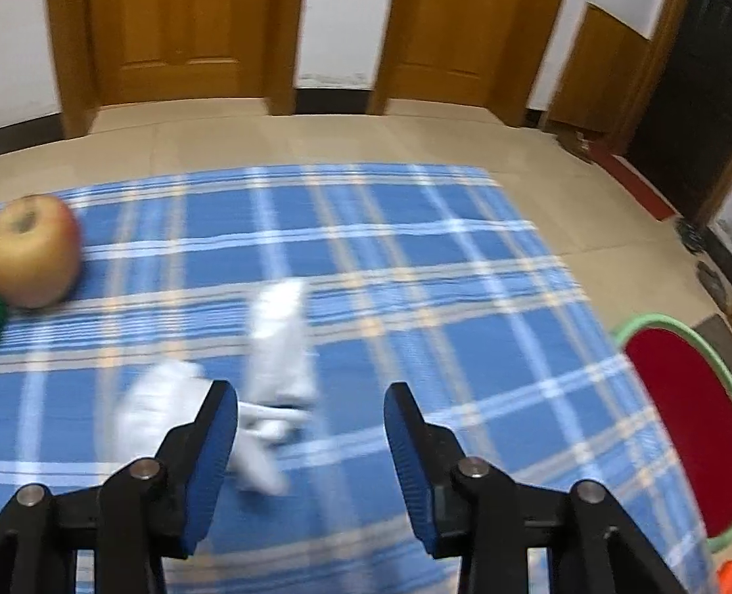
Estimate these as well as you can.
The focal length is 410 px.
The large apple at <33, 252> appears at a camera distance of 16.2 centimetres.
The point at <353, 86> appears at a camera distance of 161.2 centimetres.
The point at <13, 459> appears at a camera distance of 13.2 centimetres.
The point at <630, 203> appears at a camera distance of 184.5 centimetres.
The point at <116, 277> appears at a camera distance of 22.1 centimetres.
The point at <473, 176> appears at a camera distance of 39.4 centimetres.
